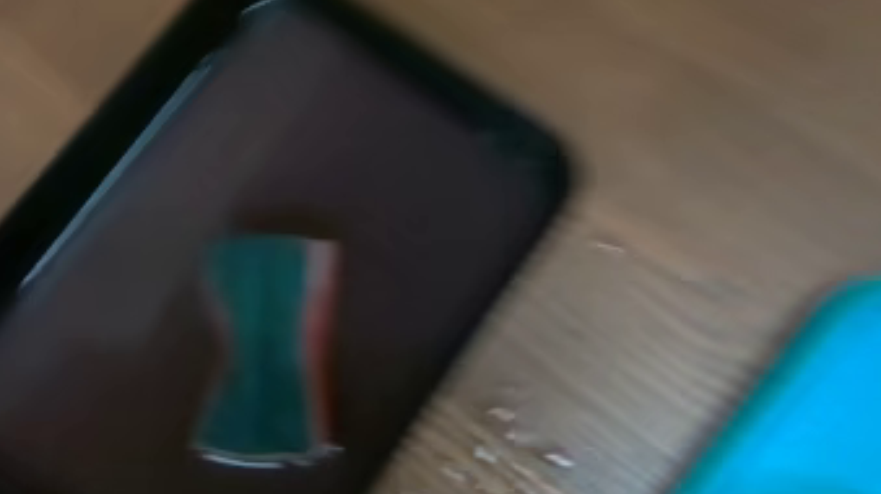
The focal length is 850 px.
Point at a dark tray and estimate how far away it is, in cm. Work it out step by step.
Pixel: (287, 123)
Endpoints: (31, 188), (393, 446)
Apparent size = sqrt((393 - 31)^2 + (446 - 188)^2) = 445 px
Physical size: about 18.7 cm
Distance from the camera = focal length * physical size / apparent size = 850 * 18.7 / 445 = 35.7 cm
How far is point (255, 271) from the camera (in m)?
0.379
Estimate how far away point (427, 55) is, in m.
0.380
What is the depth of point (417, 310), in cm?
38.2
